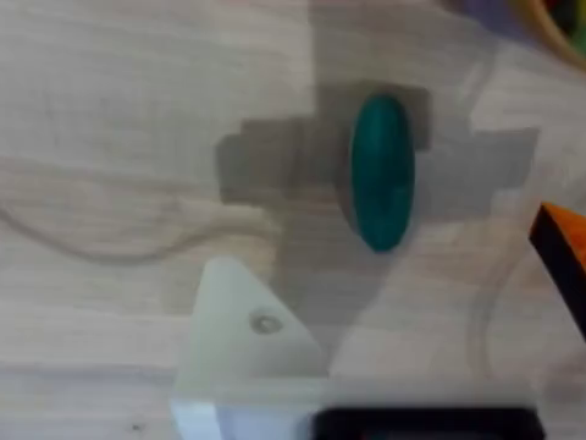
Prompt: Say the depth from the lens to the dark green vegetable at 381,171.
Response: ~23.0 cm

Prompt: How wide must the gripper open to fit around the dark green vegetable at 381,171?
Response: ~3.4 cm

